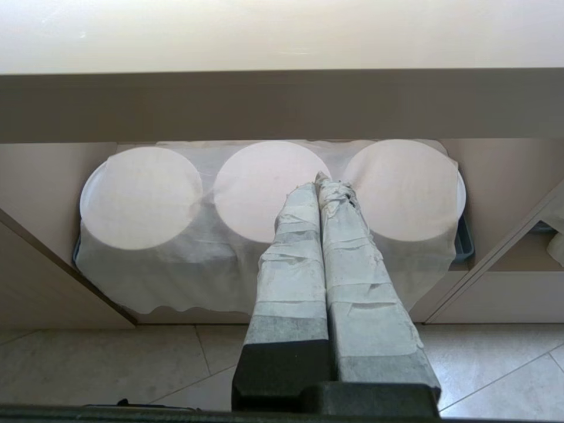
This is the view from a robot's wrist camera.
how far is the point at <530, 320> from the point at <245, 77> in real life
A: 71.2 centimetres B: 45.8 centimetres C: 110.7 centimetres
C: 110.7 centimetres
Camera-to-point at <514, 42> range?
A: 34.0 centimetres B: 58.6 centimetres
A: 34.0 centimetres
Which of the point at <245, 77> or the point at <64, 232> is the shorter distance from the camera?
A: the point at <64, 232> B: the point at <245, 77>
B: the point at <245, 77>
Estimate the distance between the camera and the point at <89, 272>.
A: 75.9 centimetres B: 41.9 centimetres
A: 75.9 centimetres
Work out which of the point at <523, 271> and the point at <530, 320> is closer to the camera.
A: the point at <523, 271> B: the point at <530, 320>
A: the point at <523, 271>
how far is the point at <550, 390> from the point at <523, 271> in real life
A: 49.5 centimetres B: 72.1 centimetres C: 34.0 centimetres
A: 49.5 centimetres
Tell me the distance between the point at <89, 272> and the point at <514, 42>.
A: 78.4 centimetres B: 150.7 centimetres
A: 78.4 centimetres
